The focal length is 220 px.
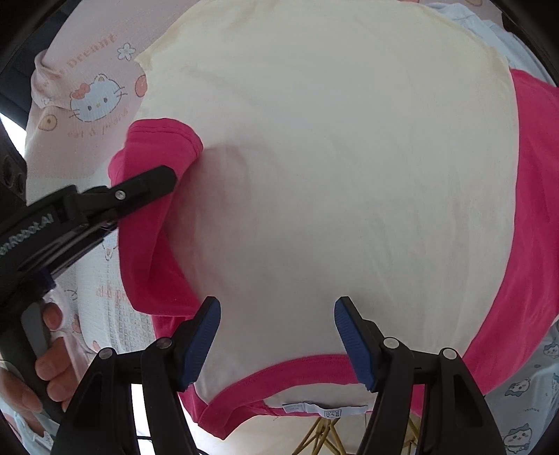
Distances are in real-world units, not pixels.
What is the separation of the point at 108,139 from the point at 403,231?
62.3 cm

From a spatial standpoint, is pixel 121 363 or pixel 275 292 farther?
pixel 275 292

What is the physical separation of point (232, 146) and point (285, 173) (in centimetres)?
6.2

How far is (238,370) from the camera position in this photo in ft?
0.47

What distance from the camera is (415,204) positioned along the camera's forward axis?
0.13 meters

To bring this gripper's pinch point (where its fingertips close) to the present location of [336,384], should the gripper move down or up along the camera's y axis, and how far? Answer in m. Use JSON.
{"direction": "down", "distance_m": 0.064}

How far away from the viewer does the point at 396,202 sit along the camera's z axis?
133mm

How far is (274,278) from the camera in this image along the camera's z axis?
149 millimetres

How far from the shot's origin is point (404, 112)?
0.454ft

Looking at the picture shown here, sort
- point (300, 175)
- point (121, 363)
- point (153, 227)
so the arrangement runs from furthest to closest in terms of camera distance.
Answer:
point (300, 175), point (153, 227), point (121, 363)

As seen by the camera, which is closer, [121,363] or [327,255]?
[121,363]

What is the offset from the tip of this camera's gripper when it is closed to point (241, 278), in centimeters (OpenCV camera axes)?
(-3.0, -0.7, 2.8)

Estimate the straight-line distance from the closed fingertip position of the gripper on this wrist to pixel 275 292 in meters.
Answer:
0.02

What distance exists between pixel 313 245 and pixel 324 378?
0.310 ft

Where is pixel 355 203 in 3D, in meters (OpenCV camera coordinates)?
(0.053, -0.025, 0.142)

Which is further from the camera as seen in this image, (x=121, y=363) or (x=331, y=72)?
(x=331, y=72)

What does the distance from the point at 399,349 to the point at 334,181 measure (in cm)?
12.2

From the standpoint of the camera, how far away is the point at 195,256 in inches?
6.87

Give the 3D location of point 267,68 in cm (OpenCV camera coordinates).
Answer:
(-1.5, -20.9, 20.0)

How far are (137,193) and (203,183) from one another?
0.10 metres

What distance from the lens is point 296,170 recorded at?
162 millimetres

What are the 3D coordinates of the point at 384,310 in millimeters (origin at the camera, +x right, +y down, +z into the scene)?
(68, 47, 123)

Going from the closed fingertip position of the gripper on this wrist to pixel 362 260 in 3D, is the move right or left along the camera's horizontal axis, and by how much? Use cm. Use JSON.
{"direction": "right", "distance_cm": 5.4}

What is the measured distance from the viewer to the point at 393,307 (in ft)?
0.40

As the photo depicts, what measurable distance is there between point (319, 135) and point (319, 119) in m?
0.02

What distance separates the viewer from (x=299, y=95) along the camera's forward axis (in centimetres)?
17.7

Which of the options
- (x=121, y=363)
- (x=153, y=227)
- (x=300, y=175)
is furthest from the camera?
(x=300, y=175)
